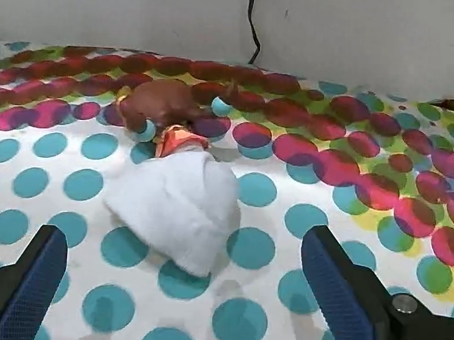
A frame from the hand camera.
How wide does the white cloth located at (176, 200) measure? Round it.
Answer: Probably around 5 centimeters.
